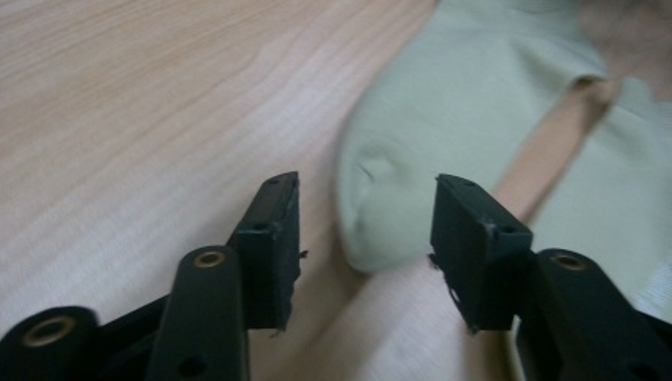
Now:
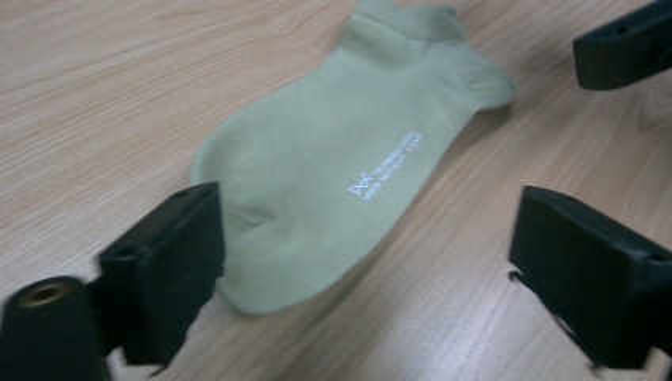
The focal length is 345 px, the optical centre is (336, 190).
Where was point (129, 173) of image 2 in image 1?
[31, 138]
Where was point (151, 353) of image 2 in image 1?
on the gripper
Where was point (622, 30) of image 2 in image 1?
moved
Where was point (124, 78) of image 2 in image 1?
[24, 28]
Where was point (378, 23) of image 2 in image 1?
out of view
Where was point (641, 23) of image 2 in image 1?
moved
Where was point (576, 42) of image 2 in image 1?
moved
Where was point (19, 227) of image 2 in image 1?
out of view
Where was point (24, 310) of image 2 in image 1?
on the gripper
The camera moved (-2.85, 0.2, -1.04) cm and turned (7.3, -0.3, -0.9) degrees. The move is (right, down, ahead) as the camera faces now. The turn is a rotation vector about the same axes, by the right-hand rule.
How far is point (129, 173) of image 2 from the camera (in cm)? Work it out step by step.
In image 1: (31, 138)
Lens distortion: small
Corrected for the turn = (31, 138) rotated by (-7.3, 0.3, 0.9) degrees = (38, 178)
Parallax in x = 38 - 129 = -91 px
Pixels from centre = 38 - 336 = -298 px
Depth = (focal length × move right - pixels from centre × move ahead) / parallax = (345 × (-2.85) - (-298) × (-1.04)) / (-91) = (-983.25 - 309.92) / (-91) = -1293.17 / (-91) = 14.2 cm
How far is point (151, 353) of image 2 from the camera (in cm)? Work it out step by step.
In image 1: it moves with the camera, so can't triangulate
Depth ≈ 6.4 cm
